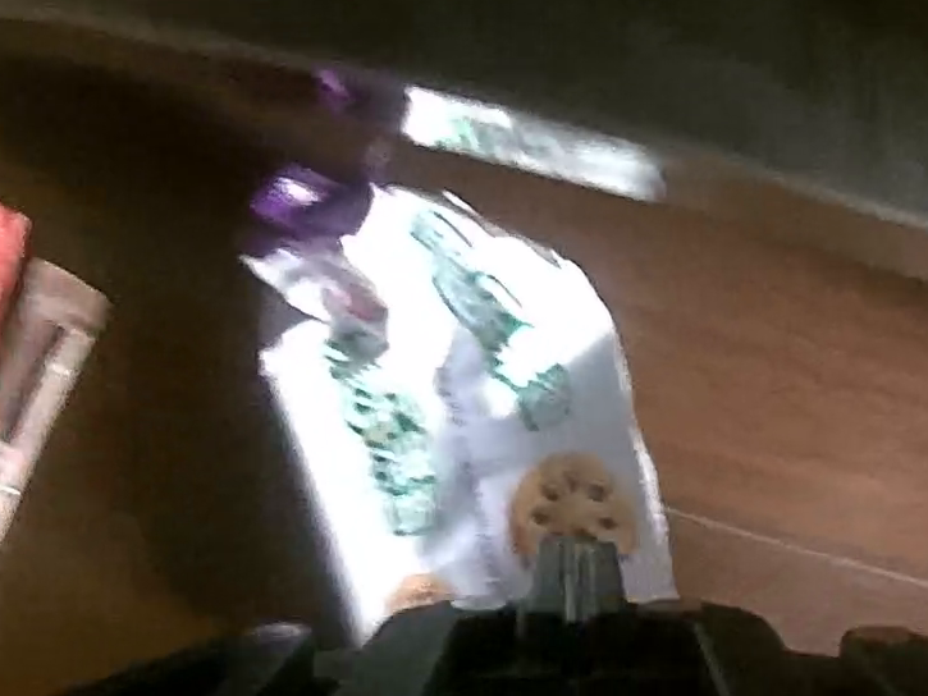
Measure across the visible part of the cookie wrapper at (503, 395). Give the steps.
Actual size ≈ 8.3 cm
Edge pixels: (294, 452), (623, 364)
Apparent size = √((623 - 294)² + (452 - 364)²) = 341 px
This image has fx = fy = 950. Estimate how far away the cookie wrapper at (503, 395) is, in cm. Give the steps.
Distance from the camera = focal length · actual size / apparent size = 950 · 8.3 / 341 = 23.1 cm
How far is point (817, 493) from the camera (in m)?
0.250
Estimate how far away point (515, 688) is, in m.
0.096
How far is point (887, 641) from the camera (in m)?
0.086
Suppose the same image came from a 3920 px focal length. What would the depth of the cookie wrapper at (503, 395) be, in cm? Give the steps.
Distance from the camera = focal length · actual size / apparent size = 3920 · 8.3 / 341 = 95.4 cm
